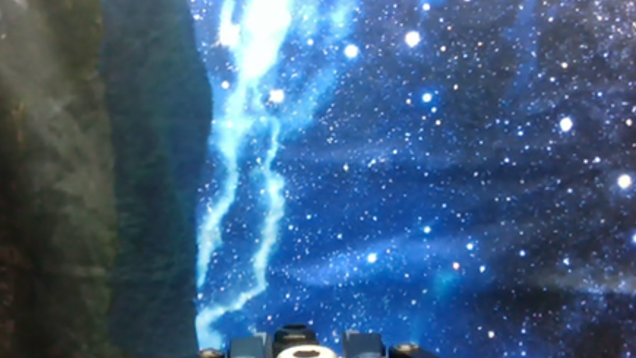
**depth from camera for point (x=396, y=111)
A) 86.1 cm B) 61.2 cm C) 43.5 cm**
C

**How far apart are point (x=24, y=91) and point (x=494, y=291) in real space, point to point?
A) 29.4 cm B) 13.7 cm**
A

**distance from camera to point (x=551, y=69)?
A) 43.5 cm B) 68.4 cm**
A

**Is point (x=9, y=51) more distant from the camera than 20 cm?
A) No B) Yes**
B

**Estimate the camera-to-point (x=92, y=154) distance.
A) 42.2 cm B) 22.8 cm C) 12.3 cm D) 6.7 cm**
A

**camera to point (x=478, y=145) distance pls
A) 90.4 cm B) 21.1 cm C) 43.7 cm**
C

